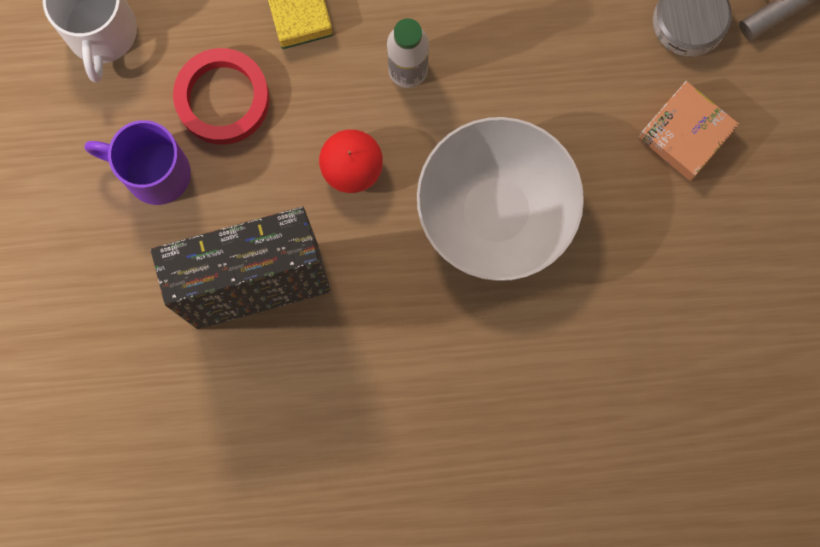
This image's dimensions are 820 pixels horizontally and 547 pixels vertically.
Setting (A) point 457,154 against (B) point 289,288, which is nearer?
(B) point 289,288

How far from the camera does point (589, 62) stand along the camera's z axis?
158.3 cm

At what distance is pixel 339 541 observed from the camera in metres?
1.499

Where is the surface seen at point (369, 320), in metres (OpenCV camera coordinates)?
(-0.045, 0.053, 1.537)

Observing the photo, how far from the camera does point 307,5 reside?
1561 mm

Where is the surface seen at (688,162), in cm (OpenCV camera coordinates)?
(31.0, -12.3, 153.4)

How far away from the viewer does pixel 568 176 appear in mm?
1512

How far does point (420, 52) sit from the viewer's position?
4.858 ft

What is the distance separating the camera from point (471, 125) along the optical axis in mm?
1503

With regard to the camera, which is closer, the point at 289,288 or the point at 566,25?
the point at 289,288

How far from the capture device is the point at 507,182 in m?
1.557

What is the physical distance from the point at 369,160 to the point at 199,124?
0.202m

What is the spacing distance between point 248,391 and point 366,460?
0.152 meters

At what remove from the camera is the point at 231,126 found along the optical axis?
1.547m

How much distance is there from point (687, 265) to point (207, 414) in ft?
1.840

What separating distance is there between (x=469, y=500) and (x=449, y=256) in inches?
10.54
